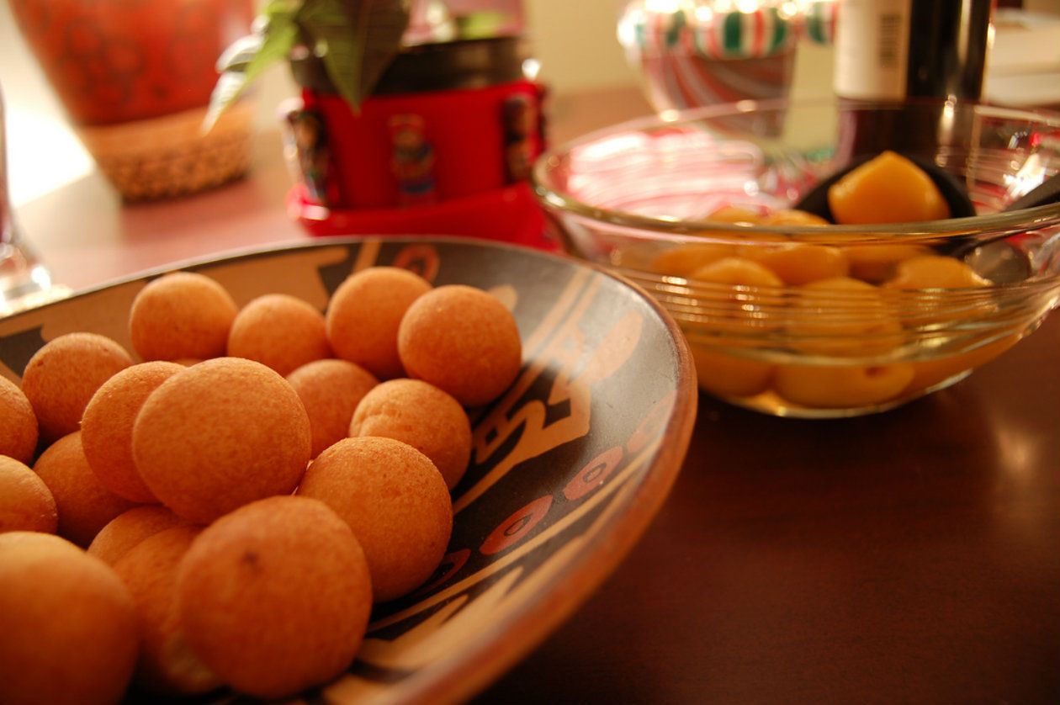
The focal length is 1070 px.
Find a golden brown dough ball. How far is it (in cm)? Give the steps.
Position in the image: (274, 596)
Edges: (236, 689), (315, 500)
Apparent size = sqrt((315 - 236)^2 + (689 - 500)^2) = 205 px
Actual size ≈ 4.6 cm
Depth = focal length * actual size / apparent size = 1070 * 4.6 / 205 = 24.0 cm
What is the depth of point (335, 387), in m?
0.318
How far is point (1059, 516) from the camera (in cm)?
31.0
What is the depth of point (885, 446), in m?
0.340
